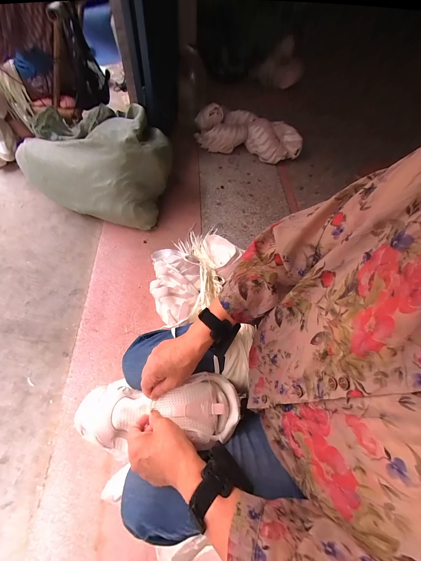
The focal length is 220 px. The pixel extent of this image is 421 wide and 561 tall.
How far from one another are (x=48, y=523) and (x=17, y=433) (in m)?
0.27

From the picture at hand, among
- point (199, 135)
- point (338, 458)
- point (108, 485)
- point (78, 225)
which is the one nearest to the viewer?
point (338, 458)

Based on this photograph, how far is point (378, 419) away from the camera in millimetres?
177

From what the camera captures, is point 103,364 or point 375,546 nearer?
point 375,546

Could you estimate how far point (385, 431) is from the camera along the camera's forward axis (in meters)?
0.17

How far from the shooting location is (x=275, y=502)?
240mm

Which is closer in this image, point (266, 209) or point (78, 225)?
point (78, 225)

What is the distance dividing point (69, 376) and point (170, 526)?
26.38 inches

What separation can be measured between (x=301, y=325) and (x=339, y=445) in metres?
0.12

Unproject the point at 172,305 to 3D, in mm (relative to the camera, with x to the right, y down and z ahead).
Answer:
(-143, 94, 816)

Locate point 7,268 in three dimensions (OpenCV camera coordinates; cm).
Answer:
(-94.8, -5.7, 100.6)

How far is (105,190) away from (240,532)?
102.4 cm

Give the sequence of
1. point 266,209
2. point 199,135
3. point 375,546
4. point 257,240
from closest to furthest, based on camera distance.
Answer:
point 375,546, point 257,240, point 266,209, point 199,135

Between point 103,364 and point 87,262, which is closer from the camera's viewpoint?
point 103,364

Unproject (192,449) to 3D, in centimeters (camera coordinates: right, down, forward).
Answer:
(-2.3, 21.6, 27.4)

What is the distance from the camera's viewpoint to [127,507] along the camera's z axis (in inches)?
11.87

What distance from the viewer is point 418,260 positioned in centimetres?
16.6

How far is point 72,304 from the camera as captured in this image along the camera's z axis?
92.8 centimetres

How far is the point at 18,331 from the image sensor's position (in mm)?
865

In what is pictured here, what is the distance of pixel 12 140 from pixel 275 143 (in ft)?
5.23

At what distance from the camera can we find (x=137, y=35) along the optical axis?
0.85 meters

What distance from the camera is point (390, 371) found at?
0.17 metres

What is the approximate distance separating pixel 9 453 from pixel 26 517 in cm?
18.5
